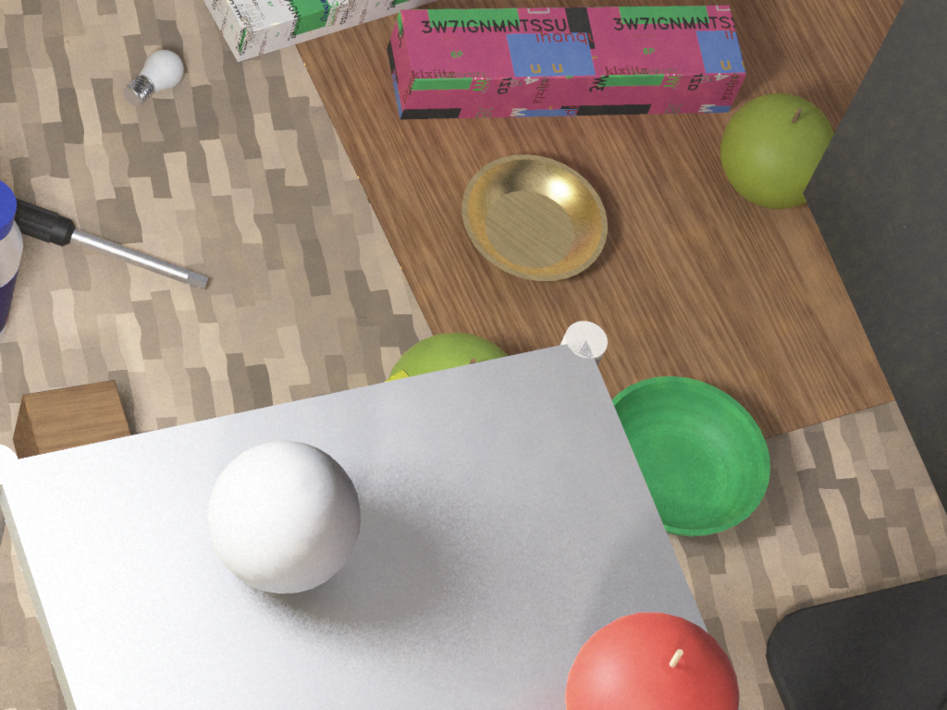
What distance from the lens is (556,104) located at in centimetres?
198.3

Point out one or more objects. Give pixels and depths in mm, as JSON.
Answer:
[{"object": "bowl", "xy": [534, 217], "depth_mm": 1953}, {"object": "box", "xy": [564, 61], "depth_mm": 1966}]

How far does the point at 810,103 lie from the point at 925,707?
13.06 inches

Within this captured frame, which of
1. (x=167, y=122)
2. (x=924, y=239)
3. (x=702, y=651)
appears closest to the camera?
(x=702, y=651)

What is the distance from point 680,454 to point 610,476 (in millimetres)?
395

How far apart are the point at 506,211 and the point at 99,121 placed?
0.214 m

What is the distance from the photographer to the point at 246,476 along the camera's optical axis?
141.3cm

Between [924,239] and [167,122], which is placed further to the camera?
[167,122]

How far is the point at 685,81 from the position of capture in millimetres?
1985

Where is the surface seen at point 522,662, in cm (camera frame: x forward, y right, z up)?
(145.7, 1.9, -11.8)

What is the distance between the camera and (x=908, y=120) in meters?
1.780

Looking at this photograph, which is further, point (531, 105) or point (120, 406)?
point (531, 105)

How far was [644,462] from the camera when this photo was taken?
1.892m

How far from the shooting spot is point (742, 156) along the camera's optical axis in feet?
6.419

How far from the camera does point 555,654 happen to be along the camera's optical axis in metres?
1.462

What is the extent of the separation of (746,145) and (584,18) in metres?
0.112

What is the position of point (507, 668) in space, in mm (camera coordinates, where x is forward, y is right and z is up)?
(1454, 13, -121)

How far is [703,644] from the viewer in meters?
1.412
